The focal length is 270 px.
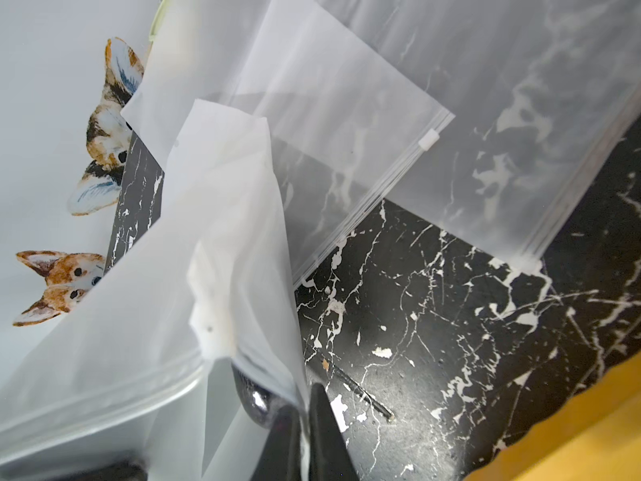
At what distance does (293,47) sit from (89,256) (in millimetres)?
549

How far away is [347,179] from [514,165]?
0.11 m

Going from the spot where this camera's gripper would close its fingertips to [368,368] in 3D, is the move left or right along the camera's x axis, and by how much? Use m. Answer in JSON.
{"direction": "right", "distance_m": 0.042}

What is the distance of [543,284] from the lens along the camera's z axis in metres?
0.16

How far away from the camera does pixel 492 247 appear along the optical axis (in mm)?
173

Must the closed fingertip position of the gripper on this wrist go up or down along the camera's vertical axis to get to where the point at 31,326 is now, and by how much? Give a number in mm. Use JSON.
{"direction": "down", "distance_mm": 100}

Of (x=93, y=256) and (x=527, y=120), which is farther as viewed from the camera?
(x=93, y=256)

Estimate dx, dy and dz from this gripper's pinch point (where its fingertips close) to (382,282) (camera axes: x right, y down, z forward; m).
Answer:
(0.051, -0.022, 0.113)

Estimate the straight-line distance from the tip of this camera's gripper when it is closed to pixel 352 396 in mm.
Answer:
142

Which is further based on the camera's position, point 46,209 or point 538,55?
point 46,209

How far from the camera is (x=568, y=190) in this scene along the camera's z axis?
0.16 meters

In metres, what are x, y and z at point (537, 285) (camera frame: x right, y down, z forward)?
(0.124, 0.024, 0.162)

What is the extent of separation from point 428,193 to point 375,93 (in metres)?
0.08

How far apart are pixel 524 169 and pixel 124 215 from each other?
0.52 m

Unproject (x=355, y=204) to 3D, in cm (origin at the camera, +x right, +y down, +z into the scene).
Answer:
(2.8, -2.7, 21.9)

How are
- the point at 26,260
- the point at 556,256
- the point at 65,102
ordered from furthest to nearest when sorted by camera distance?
the point at 26,260 > the point at 65,102 > the point at 556,256

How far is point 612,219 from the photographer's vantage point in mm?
148

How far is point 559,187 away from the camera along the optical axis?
6.23 inches

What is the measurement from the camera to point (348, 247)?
0.22m

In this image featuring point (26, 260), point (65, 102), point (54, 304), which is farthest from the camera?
point (54, 304)

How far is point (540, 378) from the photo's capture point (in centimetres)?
16.0

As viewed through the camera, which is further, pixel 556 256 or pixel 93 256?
pixel 93 256

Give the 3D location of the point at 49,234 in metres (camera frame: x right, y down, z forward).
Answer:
(-0.479, -0.010, 0.447)

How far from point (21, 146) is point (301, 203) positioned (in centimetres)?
46.3

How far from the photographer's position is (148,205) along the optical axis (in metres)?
0.39

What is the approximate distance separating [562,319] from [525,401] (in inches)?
1.96

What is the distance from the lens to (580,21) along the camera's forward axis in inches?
6.14
